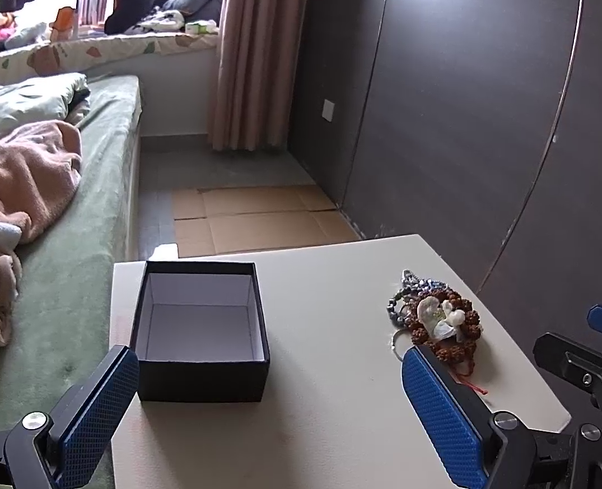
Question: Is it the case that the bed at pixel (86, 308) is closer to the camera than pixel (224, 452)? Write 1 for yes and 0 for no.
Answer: 0

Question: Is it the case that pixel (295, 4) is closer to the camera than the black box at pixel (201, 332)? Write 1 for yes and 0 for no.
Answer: 0

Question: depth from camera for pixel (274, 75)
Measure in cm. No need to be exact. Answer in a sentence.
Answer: The distance between the lens and pixel (274, 75) is 157cm.

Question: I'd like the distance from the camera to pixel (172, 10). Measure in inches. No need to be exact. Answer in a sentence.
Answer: Pixel (172, 10) appears at a camera distance of 58in.

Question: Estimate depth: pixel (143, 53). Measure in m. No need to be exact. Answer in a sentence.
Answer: Seen from the camera, pixel (143, 53) lies at a depth of 1.35m.

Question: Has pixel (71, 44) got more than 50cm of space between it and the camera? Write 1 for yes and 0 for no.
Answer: 1

